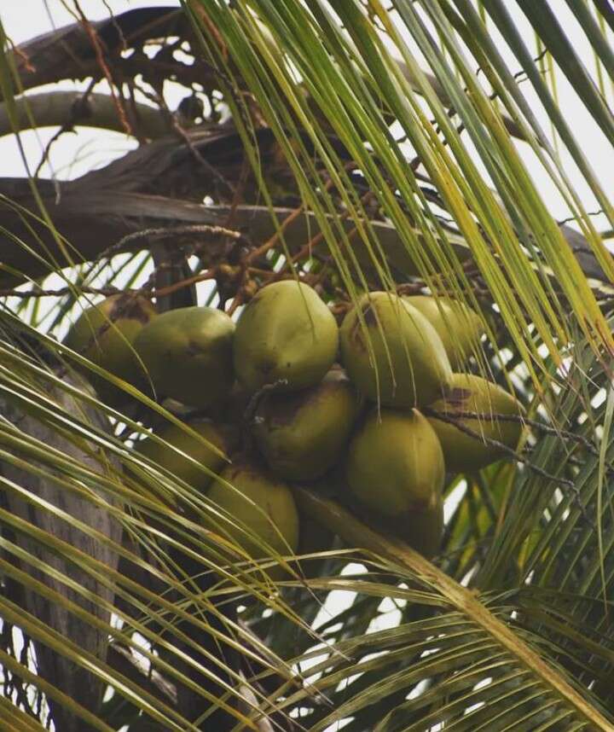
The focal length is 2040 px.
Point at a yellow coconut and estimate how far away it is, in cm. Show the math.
Position in the image: (393, 352)
Edges: (356, 308), (433, 400)
Span in pixels = √((433 − 356)² + (400 − 308)²) = 120 px
Real span ≈ 22.7 cm
Distance from the camera = focal length × real span / span in pixels = 2040 × 22.7 / 120 = 385.9 cm
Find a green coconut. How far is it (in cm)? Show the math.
Position in the image: (256, 512)
Edges: (223, 470), (288, 554)
Span in pixels = √((288 − 223)² + (554 − 470)²) = 106 px
Real span ≈ 20.2 cm
Distance from the camera = focal length × real span / span in pixels = 2040 × 20.2 / 106 = 388.8 cm
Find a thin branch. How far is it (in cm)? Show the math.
Position in the image: (507, 453)
Edges: (425, 407), (587, 516)
Span in pixels = √((587 − 425)² + (516 − 407)²) = 195 px
Real span ≈ 36.9 cm
Distance from the camera = focal length × real span / span in pixels = 2040 × 36.9 / 195 = 386.0 cm
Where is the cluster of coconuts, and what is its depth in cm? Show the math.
Position in the image: (310, 403)
Edges: (65, 341), (515, 440)
Span in pixels = √((515 − 65)² + (440 − 341)²) = 461 px
Real span ≈ 88.4 cm
Distance from the camera = focal length × real span / span in pixels = 2040 × 88.4 / 461 = 391.2 cm
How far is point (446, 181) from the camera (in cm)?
275.6
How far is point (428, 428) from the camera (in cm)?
393.2
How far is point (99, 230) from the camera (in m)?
4.264
